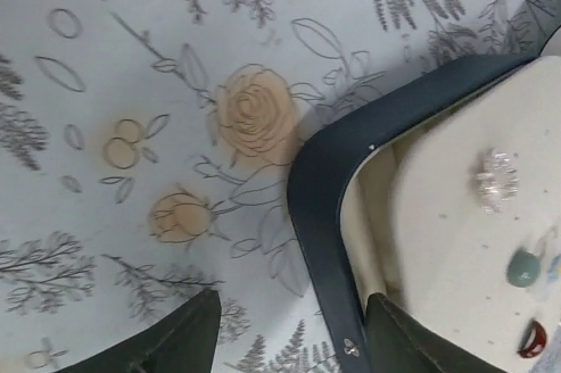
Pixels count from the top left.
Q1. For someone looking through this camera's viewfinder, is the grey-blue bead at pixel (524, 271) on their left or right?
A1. right

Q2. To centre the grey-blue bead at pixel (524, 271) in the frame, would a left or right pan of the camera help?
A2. right

